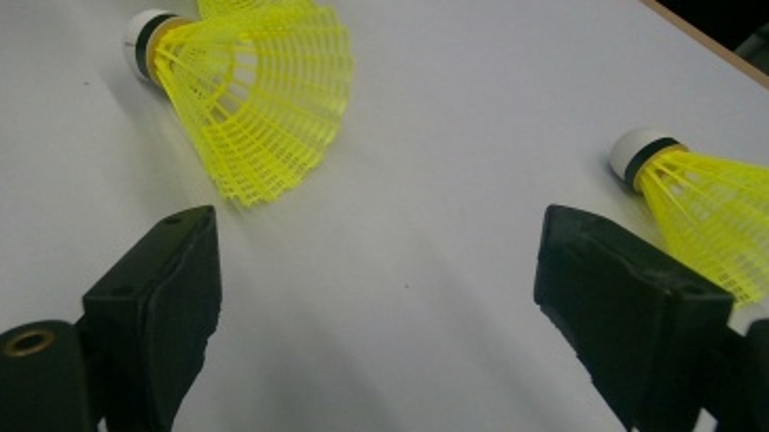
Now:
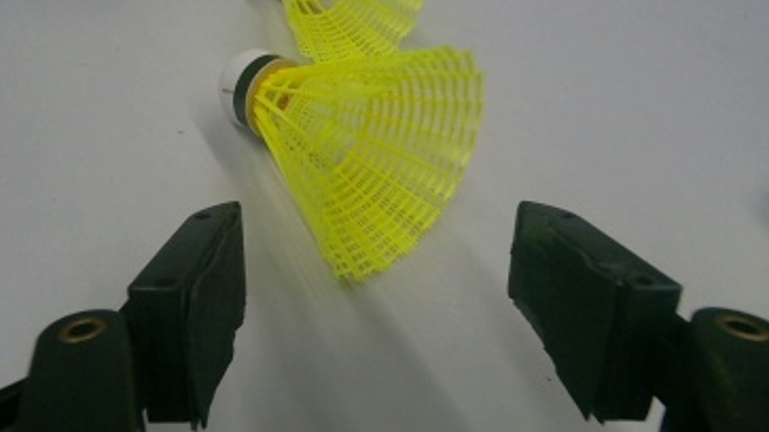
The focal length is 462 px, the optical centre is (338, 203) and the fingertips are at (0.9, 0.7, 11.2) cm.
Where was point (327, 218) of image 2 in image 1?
[221, 158]
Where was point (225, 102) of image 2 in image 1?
[128, 55]
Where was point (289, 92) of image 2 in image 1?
[183, 42]
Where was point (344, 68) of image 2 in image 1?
[231, 23]
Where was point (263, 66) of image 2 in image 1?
[162, 23]
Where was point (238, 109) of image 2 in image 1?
[139, 60]
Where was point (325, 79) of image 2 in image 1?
[215, 33]
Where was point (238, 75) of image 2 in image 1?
[139, 30]
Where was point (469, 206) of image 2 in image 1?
[346, 149]
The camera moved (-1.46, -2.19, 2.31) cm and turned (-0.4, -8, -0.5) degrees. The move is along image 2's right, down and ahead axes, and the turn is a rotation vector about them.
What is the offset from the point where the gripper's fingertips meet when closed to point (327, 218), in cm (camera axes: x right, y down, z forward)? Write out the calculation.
In image 1: (221, 158)
Lens distortion: small
With the camera's turn undone = (221, 158) rotated by (0.4, 8, 0.5) degrees = (288, 155)
Disparity in y = 155 - 218 = -63 px
Pixels from centre = 155 - 203 = -48 px
Depth = (focal length * move down - pixels from centre * move ahead) / disparity = (462 * (-2.19) - (-48) * 2.31) / (-63) = (-1011.78 - (-110.88)) / (-63) = -900.9 / (-63) = 14.3 cm
Right of the camera = (x - centre x) * depth / focal length = (327 - 338) * 14.3 / 462 = -0.3 cm
Down from the camera = (y - centre y) * depth / focal length = (218 - 203) * 14.3 / 462 = 0.5 cm
From the fingertips = (right, down, depth) - fingertips = (-0.3, 0.5, 14.3) - (0.9, 0.7, 11.2) = (-1.2, -0.2, 3.1) cm
Between the fingers? no
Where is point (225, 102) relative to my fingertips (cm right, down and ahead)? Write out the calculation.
In image 1: (128, 55)
Lens distortion: small
With the camera's turn undone = (128, 55) rotated by (0.4, 8, 0.5) degrees = (202, 58)
Disparity in y = 58 - 102 = -44 px
Pixels from centre = 58 - 203 = -145 px
Depth = (focal length * move down - pixels from centre * move ahead) / disparity = (462 * (-2.19) - (-145) * 2.31) / (-44) = (-1011.78 - (-334.95)) / (-44) = -676.83 / (-44) = 15.4 cm
Right of the camera = (x - centre x) * depth / focal length = (225 - 338) * 15.4 / 462 = -3.8 cm
Down from the camera = (y - centre y) * depth / focal length = (102 - 203) * 15.4 / 462 = -3.4 cm
From the fingertips = (right, down, depth) - fingertips = (-3.8, -3.4, 15.4) - (0.9, 0.7, 11.2) = (-4.7, -4.1, 4.2) cm
Between the fingers? no
